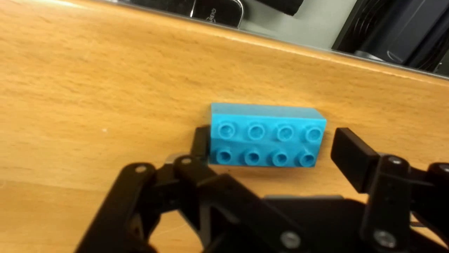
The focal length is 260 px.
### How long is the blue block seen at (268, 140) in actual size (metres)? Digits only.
0.067

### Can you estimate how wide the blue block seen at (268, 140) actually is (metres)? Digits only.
0.039

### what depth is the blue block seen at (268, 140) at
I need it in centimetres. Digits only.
15.5

